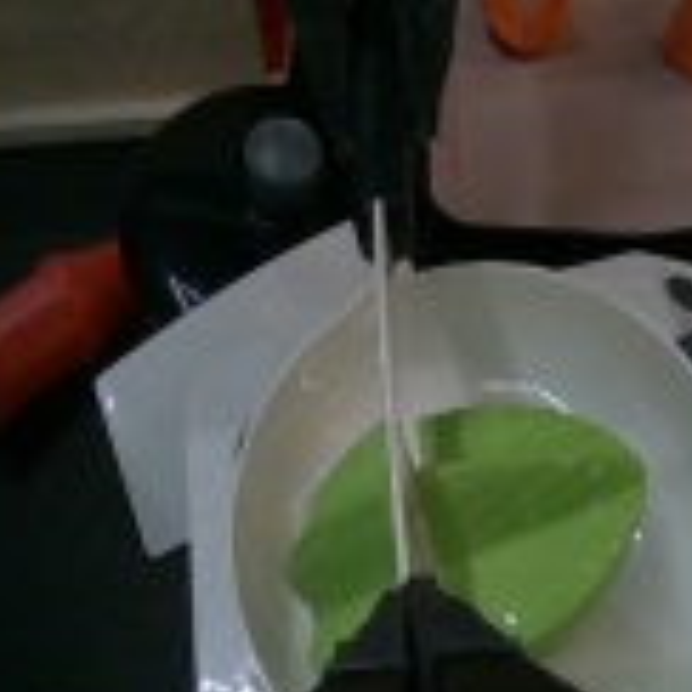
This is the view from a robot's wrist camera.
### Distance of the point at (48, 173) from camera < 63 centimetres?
yes

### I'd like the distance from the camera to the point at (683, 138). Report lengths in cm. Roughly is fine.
~38 centimetres

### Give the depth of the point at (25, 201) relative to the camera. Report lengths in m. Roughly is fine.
~0.42 metres

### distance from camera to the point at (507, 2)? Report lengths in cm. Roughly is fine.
~41 centimetres

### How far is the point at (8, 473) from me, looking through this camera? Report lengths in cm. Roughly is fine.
~31 centimetres

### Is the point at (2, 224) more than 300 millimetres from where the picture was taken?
yes

